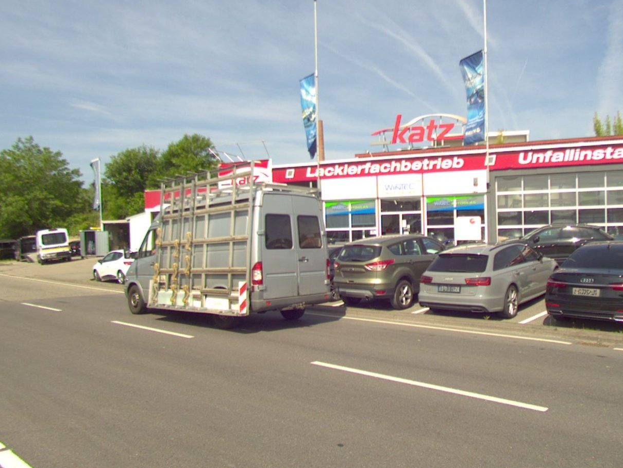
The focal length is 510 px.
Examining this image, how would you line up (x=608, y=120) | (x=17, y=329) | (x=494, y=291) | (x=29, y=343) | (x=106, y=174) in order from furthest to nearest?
(x=106, y=174)
(x=608, y=120)
(x=17, y=329)
(x=494, y=291)
(x=29, y=343)

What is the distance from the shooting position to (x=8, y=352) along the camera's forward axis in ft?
26.2

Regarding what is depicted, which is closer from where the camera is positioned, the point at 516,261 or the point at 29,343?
the point at 29,343

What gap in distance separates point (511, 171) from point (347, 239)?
13364 mm

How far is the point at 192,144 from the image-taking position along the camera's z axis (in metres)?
50.6

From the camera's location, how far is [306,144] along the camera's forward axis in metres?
25.3

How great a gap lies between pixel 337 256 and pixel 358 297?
871mm

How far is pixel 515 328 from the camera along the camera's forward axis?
28.7ft

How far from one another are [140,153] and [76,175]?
35.0 feet

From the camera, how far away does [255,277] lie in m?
8.97

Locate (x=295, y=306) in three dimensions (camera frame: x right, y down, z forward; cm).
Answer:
(-25, 113, 827)

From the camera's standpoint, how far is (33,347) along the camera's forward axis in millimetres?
8476

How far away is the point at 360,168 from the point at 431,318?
13.7 m

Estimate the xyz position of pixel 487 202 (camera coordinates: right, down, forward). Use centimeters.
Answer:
(739, -131, 2096)

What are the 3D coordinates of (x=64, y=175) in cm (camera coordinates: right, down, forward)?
(-2762, -639, 6052)

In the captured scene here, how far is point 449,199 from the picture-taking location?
71.0ft

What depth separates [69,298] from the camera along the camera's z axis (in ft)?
58.2

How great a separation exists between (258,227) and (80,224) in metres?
55.0

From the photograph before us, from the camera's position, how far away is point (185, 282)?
10.5m

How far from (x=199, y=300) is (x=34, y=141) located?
5675 cm

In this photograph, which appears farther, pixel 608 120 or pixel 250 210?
pixel 608 120

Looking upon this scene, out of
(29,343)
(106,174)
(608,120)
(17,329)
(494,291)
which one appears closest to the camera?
(29,343)

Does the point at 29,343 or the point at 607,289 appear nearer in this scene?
the point at 607,289
